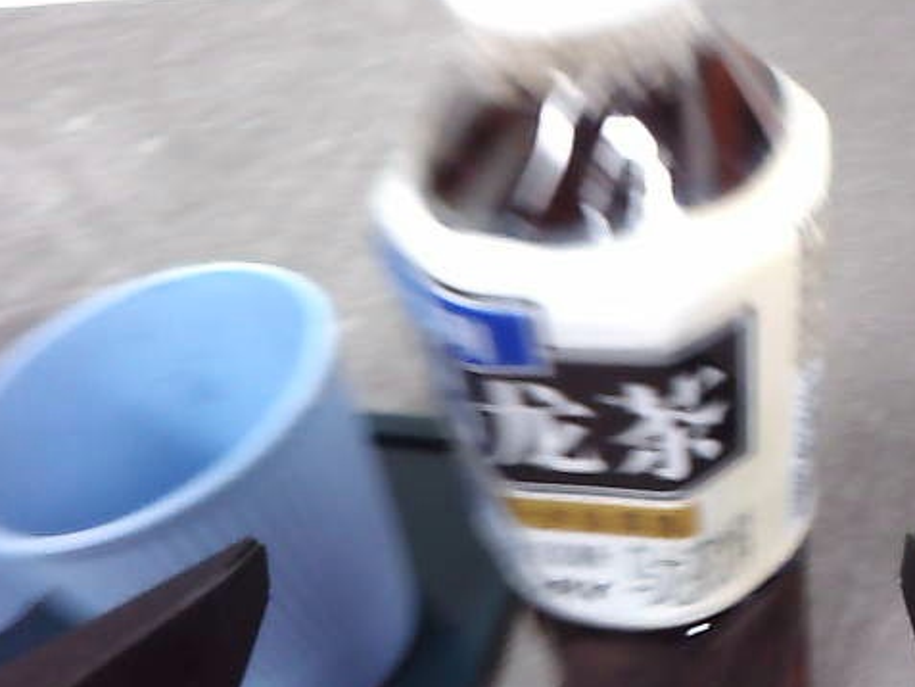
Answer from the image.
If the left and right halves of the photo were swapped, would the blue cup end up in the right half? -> Yes
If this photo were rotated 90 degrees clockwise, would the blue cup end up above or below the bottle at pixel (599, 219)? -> Above
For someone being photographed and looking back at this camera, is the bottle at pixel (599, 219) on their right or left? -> Left
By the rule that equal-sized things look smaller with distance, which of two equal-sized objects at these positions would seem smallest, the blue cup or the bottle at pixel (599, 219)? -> The blue cup
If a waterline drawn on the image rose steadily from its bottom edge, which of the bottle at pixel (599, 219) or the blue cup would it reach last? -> The bottle
